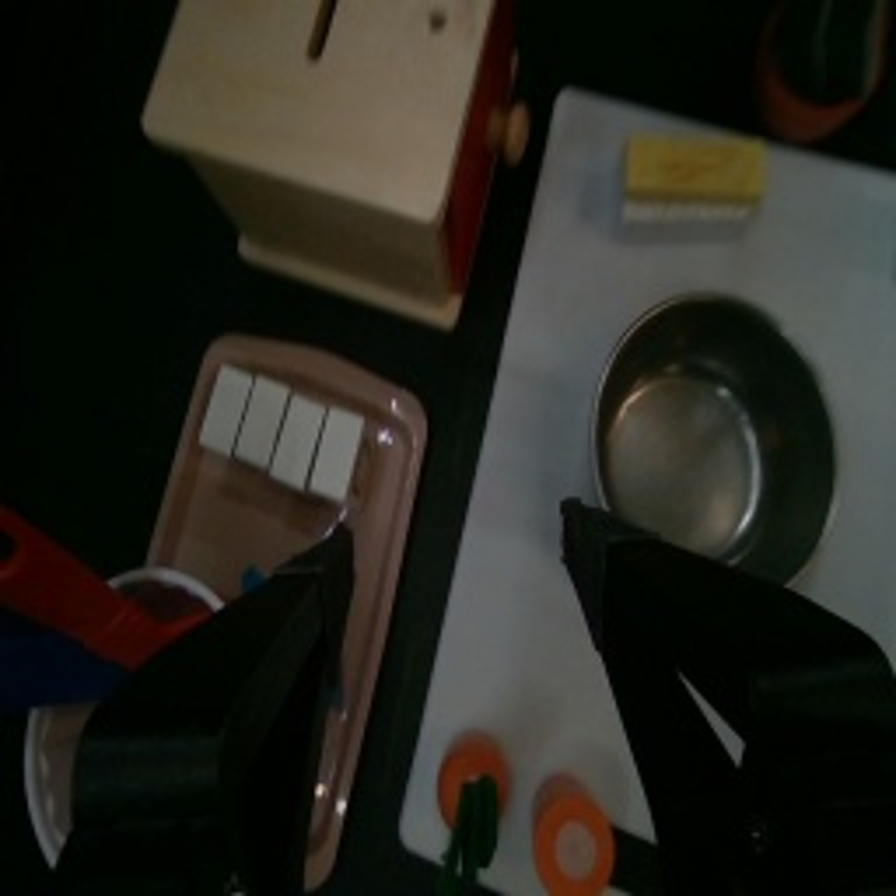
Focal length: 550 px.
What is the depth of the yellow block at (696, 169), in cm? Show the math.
Actual size ~ 7.3 cm
Opposite edges: (628, 169), (764, 169)
Apparent size = 764 - 628 = 136 px
Depth = focal length * actual size / apparent size = 550 * 7.3 / 136 = 29.5 cm
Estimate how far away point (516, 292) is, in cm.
33.5
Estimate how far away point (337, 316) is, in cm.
35.1
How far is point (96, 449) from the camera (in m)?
0.360
